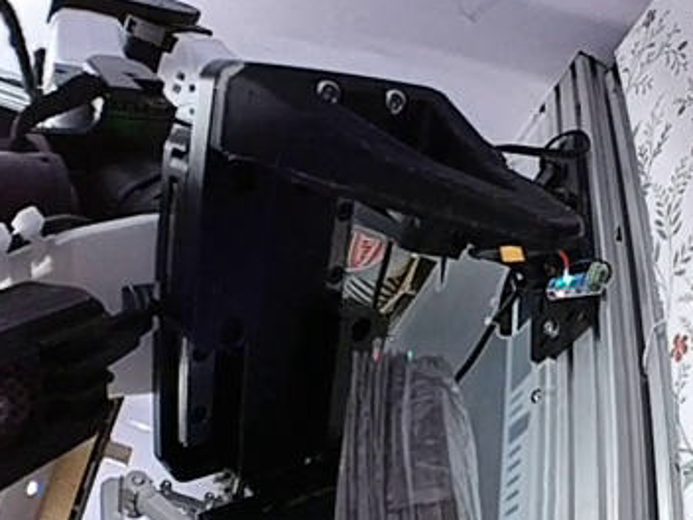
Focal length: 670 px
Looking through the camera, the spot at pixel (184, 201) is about 16 centimetres away.
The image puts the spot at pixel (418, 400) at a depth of 12 centimetres.
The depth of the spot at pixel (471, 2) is 60 centimetres.
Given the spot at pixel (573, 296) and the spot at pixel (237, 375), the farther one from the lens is the spot at pixel (573, 296).
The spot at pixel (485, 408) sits 51 centimetres from the camera.
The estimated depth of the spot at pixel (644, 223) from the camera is 38 centimetres.
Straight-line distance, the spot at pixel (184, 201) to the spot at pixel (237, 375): 5 centimetres.
